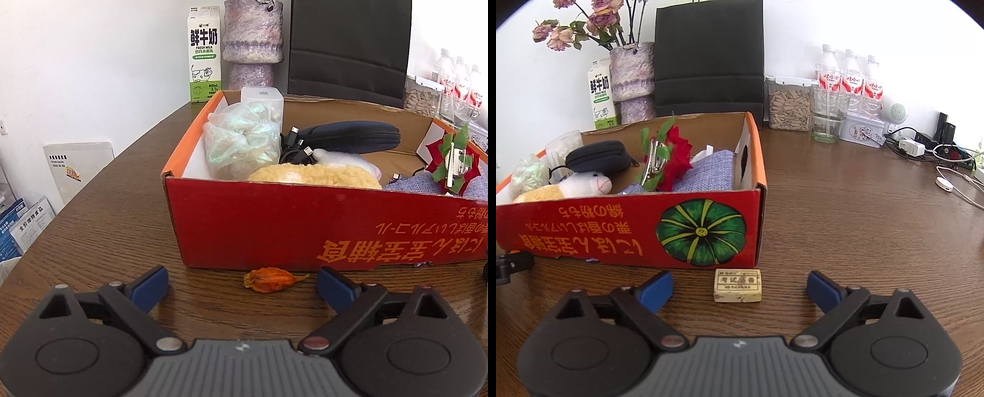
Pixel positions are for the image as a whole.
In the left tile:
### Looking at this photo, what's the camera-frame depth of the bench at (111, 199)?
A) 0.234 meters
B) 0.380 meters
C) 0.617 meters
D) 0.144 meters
A

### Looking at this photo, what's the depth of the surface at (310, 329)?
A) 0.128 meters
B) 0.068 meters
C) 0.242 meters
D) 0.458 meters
A

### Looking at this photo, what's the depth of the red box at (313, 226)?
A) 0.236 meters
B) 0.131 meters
B

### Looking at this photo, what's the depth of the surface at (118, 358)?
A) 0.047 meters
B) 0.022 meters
A

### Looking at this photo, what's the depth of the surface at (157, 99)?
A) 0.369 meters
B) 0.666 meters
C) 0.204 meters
B

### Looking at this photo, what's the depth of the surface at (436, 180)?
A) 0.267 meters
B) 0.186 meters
B

